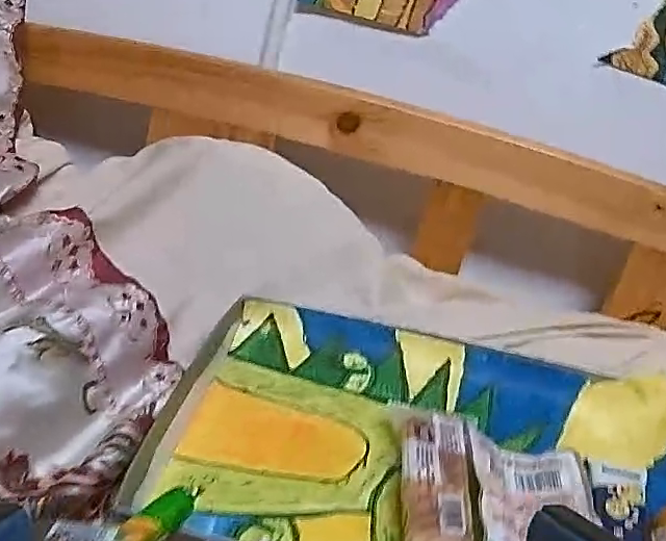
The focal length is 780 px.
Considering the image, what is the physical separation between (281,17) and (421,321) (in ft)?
1.06

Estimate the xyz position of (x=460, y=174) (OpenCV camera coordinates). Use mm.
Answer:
(111, -84, 663)

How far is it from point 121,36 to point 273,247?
0.974 ft

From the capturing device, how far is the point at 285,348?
0.57 m

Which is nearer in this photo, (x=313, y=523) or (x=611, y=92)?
(x=313, y=523)

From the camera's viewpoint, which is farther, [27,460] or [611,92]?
[611,92]

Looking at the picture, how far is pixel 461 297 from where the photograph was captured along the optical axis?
64.9 centimetres

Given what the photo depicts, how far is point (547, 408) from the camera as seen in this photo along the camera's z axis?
0.56 m

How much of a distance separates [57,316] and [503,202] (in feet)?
1.32

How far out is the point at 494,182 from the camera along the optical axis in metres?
0.66

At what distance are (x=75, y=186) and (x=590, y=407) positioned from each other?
43.5 cm

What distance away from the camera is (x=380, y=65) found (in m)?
0.71

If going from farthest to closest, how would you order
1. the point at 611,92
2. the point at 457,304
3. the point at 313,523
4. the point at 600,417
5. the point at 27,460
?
the point at 611,92
the point at 457,304
the point at 600,417
the point at 313,523
the point at 27,460

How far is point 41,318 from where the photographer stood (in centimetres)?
45.7

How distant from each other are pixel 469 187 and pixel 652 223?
16.9cm

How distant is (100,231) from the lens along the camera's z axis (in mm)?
554

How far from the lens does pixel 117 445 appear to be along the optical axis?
0.41 metres

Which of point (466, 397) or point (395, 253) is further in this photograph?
point (395, 253)

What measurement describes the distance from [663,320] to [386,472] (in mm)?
351

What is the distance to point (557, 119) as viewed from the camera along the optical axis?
2.306 ft

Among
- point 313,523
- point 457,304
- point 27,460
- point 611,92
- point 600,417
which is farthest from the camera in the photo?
point 611,92

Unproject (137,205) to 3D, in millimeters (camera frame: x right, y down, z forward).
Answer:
(-151, -52, 586)

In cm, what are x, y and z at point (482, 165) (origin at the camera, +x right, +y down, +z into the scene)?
(13.0, -9.1, 65.8)
